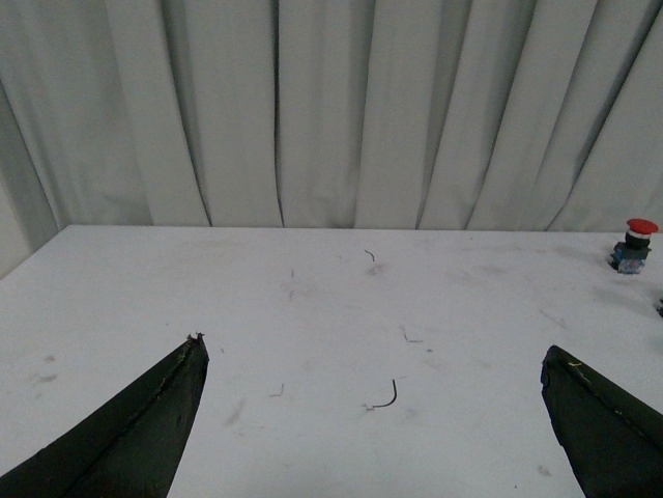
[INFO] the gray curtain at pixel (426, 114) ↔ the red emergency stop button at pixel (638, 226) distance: 0.339 m
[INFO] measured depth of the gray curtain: 0.579 m
